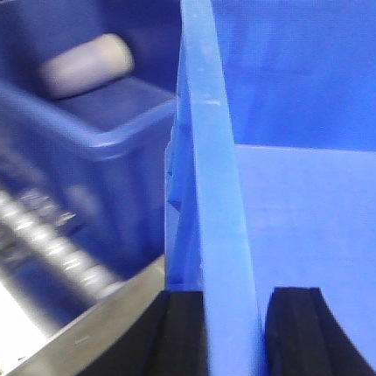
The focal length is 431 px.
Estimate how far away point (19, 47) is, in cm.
64.8
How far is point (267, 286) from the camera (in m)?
0.318
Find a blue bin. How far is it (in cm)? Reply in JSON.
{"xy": [364, 254], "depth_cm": 32.2}
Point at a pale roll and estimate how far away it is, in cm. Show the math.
Pixel: (88, 64)
Endpoints: (46, 84), (128, 49)
Apparent span = √((128 - 46)² + (84 - 49)²) = 89 px
True span ≈ 14.7 cm
Distance from the camera = focal length · true span / apparent span = 431 · 14.7 / 89 = 71.2 cm
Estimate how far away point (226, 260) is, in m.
0.101
